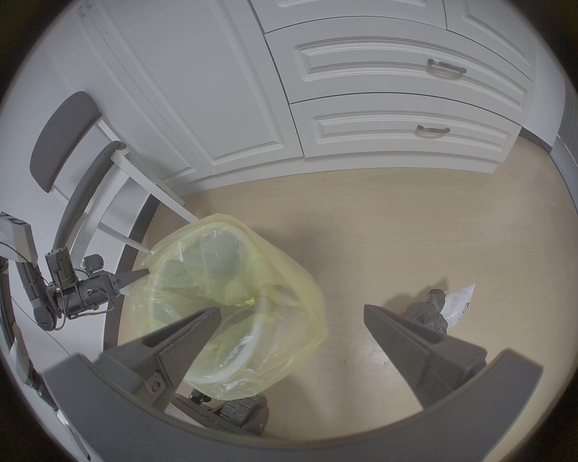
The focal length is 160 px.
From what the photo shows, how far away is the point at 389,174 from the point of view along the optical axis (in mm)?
460

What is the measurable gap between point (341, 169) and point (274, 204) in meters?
0.27

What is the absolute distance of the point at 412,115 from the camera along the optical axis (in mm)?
282

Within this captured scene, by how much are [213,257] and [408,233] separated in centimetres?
46.0

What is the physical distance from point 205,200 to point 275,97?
548 mm

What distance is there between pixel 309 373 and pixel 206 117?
29.01 inches

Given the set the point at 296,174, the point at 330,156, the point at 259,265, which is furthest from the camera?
the point at 296,174

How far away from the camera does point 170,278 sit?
22.0 cm

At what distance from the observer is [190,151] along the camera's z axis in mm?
491

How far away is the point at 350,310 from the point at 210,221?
34.3 cm

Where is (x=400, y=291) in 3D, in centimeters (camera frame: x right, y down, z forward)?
(26.2, 14.1, 30.7)

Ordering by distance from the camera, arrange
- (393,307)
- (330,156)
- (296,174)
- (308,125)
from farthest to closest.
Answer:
(296,174) > (330,156) > (308,125) > (393,307)

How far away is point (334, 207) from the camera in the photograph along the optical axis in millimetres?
464

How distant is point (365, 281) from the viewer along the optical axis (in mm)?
344

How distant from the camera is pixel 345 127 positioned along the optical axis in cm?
36.9

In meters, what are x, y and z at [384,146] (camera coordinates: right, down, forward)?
(0.289, -0.256, 0.395)

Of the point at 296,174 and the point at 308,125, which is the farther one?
the point at 296,174

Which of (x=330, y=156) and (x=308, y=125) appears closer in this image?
(x=308, y=125)

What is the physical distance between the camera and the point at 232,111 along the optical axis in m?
0.36

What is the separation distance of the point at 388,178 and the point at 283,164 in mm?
370

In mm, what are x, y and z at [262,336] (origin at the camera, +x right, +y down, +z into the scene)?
(-28, 110, 144)

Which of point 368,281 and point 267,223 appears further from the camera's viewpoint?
point 267,223

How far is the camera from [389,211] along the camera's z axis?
1.330 ft
